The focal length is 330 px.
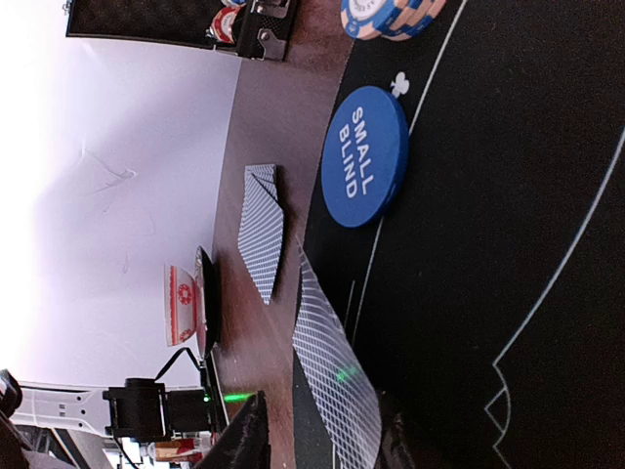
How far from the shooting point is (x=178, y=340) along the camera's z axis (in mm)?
380

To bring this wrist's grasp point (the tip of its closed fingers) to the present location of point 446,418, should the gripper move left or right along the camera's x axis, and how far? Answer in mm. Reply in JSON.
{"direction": "right", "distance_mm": 31}

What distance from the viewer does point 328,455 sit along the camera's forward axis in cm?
12.2

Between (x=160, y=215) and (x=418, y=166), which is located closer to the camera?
(x=418, y=166)

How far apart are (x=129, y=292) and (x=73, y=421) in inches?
10.39

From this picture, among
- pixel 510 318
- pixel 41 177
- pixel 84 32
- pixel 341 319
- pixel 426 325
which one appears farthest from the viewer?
pixel 41 177

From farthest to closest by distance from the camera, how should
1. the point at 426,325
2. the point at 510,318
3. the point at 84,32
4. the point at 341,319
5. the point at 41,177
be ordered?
the point at 41,177 > the point at 84,32 > the point at 341,319 > the point at 426,325 > the point at 510,318

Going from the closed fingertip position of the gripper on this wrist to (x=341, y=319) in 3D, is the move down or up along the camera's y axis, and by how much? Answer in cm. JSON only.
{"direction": "up", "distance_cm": 2.2}

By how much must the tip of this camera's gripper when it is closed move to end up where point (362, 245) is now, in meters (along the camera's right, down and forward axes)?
(0.013, -0.050, 0.018)

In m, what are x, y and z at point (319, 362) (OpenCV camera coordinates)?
(0.001, 0.052, 0.124)

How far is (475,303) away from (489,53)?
5.8cm

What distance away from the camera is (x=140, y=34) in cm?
32.4

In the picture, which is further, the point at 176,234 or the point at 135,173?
the point at 176,234

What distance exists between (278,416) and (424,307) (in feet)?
0.501

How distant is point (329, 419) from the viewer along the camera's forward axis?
0.381 ft

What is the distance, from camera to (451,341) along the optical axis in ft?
0.239

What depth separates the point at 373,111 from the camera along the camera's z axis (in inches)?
3.93

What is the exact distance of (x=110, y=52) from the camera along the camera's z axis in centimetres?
33.9

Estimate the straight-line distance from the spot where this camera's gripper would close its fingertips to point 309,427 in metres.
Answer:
0.063

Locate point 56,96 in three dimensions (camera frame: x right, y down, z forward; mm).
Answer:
(-364, -189, 335)

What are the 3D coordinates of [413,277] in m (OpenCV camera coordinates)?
(0.026, 0.012, 0.087)

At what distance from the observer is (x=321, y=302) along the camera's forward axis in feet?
0.399

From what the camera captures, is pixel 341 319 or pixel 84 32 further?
pixel 84 32

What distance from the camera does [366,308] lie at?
0.349ft

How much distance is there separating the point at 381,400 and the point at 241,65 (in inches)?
14.61

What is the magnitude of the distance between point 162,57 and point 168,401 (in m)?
0.459

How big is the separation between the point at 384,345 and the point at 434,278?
1.17 inches
